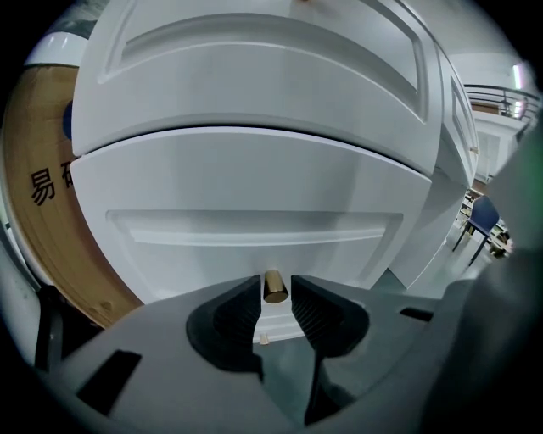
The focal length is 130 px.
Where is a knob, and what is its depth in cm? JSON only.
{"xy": [276, 287], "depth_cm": 9.5}
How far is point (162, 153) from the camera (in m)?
0.05
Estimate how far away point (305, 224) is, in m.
0.09
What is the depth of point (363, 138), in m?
0.07
